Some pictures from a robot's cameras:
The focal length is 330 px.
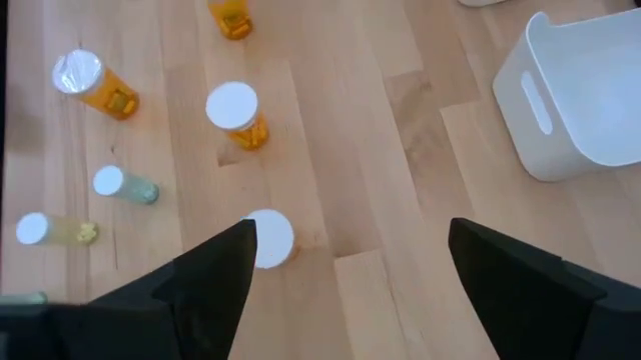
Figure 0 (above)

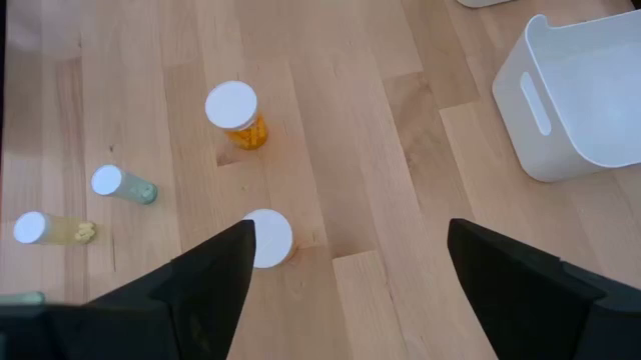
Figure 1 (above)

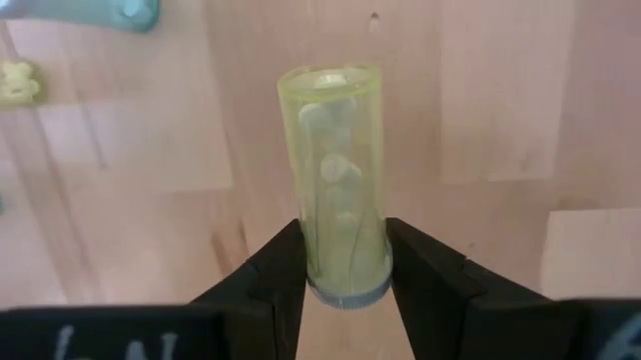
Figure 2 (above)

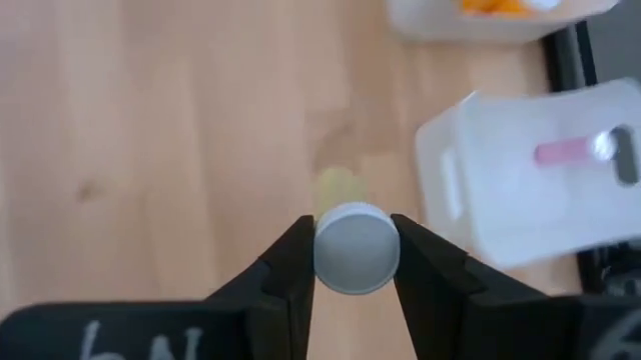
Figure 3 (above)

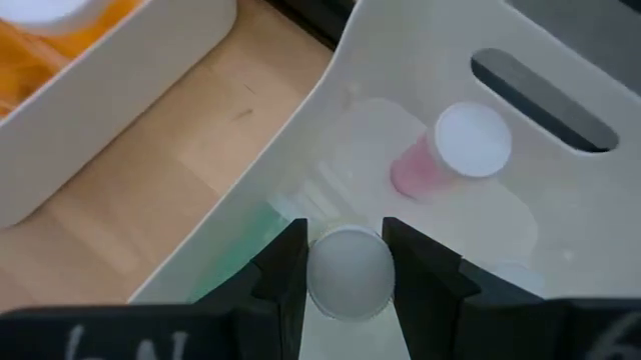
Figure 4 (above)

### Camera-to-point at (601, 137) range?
It's 11.2cm away.

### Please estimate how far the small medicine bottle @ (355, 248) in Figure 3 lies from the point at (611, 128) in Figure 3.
Somewhere around 35.8cm.

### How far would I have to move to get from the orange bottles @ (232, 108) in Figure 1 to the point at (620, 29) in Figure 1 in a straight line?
I get 37.0cm.

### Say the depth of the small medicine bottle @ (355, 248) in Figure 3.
It's roughly 9.2cm from the lens.

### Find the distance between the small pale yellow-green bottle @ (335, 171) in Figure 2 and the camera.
About 8.3cm from the camera.

